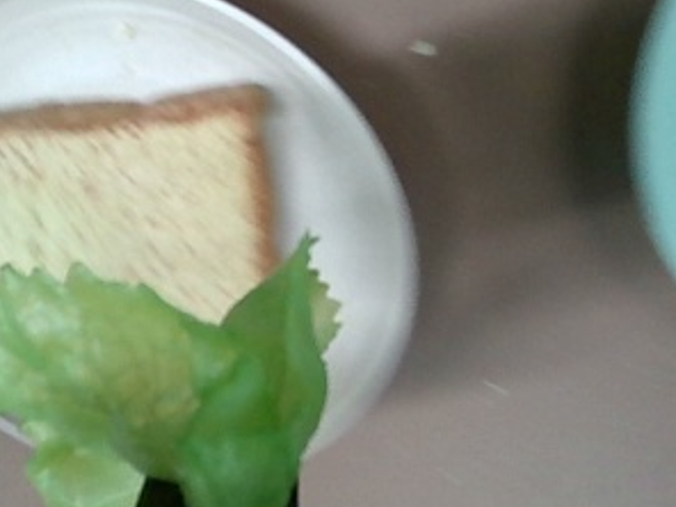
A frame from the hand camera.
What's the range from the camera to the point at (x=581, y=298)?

Approximately 31.0 cm

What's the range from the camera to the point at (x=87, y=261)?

Approximately 30.2 cm

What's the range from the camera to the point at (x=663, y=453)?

Approximately 34.1 cm

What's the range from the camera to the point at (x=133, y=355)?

Approximately 14.4 cm

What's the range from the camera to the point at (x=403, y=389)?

Approximately 34.2 cm

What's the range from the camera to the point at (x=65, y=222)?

Approximately 29.5 cm

